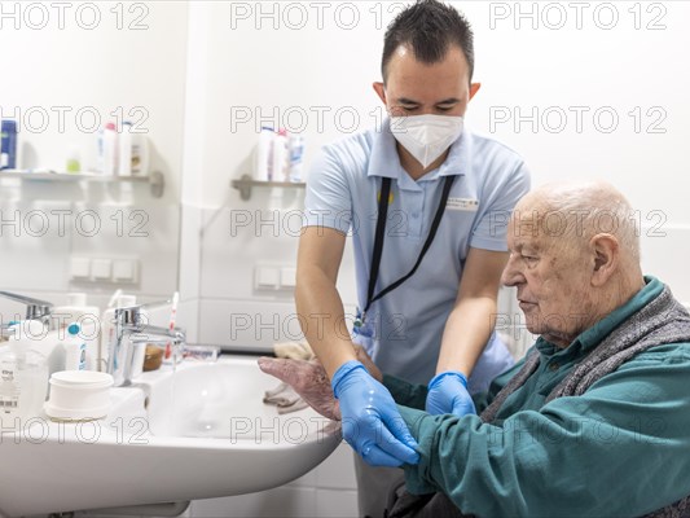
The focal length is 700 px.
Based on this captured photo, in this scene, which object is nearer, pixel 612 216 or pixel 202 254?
pixel 612 216

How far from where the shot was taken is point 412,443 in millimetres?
990

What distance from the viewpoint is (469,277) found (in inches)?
56.8

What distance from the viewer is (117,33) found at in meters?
1.90

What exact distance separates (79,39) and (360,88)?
91 cm

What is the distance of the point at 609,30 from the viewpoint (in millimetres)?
2259

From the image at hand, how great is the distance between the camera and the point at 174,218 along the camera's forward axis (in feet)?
6.90

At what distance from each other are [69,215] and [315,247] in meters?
0.70

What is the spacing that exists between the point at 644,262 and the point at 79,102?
5.74ft

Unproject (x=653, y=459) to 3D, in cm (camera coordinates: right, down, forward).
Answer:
(39, 25, 87)

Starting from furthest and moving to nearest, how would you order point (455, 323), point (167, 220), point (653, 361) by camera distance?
1. point (167, 220)
2. point (455, 323)
3. point (653, 361)

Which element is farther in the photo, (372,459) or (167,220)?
(167,220)

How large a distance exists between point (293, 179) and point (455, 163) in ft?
2.97

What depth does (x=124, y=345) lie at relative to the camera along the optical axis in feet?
5.09

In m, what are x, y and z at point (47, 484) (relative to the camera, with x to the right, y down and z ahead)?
(-0.50, 0.38, 1.19)

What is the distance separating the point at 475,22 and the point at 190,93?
951 mm

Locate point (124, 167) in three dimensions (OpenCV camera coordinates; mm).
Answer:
(-616, -256, 1970)

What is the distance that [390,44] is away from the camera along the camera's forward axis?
133 cm

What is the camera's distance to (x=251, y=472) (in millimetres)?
1179

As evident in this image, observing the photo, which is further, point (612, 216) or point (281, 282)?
point (281, 282)

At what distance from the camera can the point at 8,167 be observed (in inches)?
57.1

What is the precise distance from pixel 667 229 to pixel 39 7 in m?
1.90

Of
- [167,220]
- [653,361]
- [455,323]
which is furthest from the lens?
[167,220]
